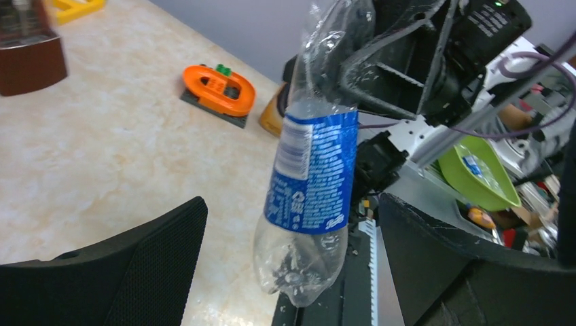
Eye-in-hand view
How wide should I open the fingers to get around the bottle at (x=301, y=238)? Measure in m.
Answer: 0.055
